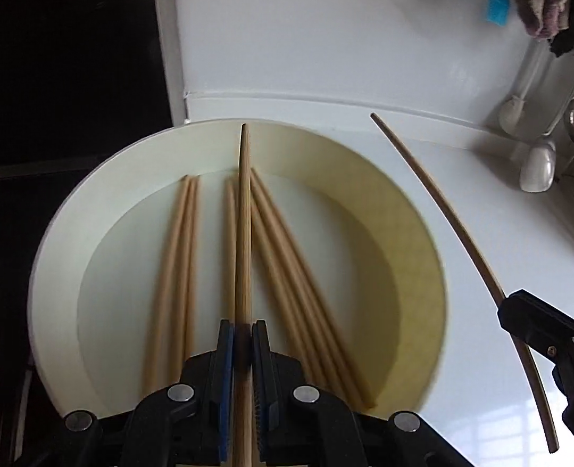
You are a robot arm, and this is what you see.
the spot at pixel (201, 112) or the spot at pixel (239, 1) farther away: spot at pixel (201, 112)
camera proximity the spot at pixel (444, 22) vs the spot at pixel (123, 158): spot at pixel (123, 158)
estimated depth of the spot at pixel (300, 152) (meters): 0.295
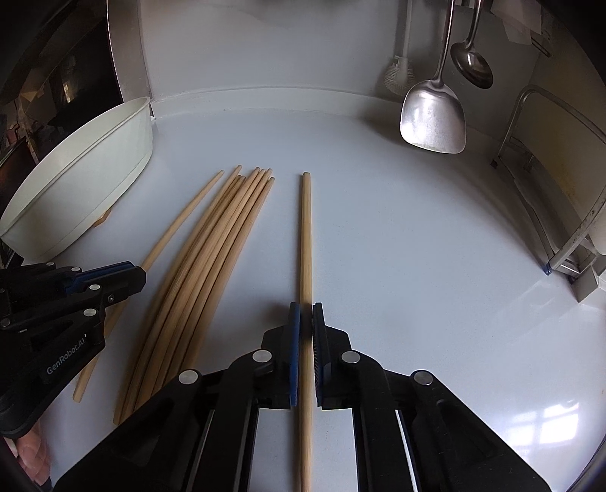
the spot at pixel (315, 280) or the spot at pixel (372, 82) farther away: spot at pixel (372, 82)
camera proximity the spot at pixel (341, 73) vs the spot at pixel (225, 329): spot at pixel (225, 329)
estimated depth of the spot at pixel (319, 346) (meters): 0.083
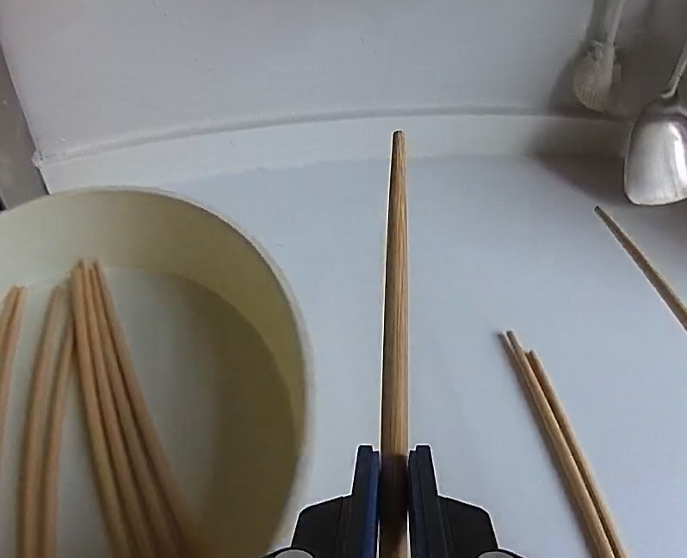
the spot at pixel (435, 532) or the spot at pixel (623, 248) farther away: spot at pixel (623, 248)
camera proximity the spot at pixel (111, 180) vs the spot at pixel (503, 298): spot at pixel (503, 298)
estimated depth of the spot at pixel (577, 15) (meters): 0.367
